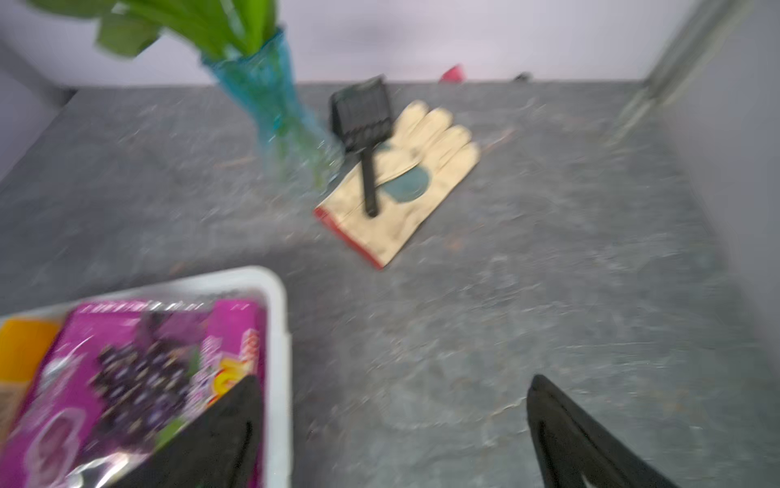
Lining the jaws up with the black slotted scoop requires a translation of five centimetres to the left and six centimetres up.
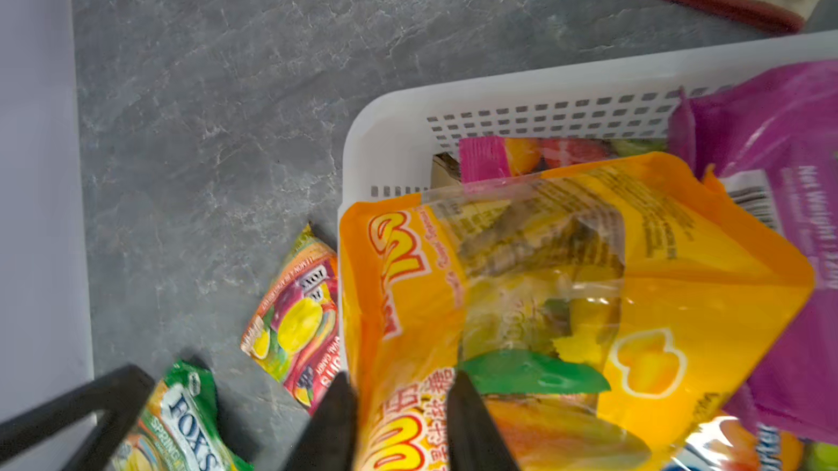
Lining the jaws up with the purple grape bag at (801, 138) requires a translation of fifteen centimetres to the right and four centimetres up.
